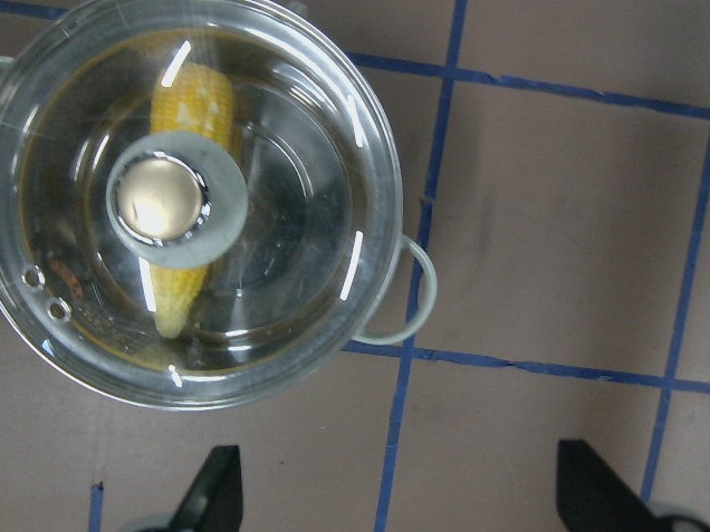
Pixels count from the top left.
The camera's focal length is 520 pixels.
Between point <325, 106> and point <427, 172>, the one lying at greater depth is point <427, 172>.
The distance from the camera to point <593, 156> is 438 mm.
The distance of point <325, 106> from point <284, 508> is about 338 mm.
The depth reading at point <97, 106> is 337 mm.
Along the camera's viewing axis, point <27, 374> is 432 mm out.
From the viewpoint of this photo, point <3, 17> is 408 mm away.
